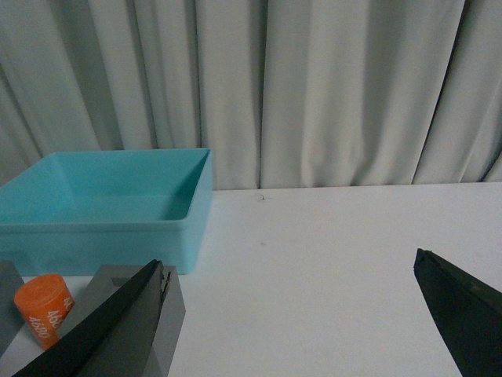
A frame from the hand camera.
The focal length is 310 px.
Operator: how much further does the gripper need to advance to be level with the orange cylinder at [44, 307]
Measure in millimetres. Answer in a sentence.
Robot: The orange cylinder at [44, 307] lies ahead of the gripper tips, along the gripper axis, by 140 millimetres.
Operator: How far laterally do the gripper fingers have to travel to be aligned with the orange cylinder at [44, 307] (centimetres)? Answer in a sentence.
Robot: The lateral shift required before the jaws line up with the orange cylinder at [44, 307] is 22.2 centimetres left.
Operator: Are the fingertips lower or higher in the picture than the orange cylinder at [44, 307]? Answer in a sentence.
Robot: In the picture, the fingertips appear higher than the orange cylinder at [44, 307].
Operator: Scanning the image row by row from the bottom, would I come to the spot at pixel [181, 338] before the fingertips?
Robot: Yes.
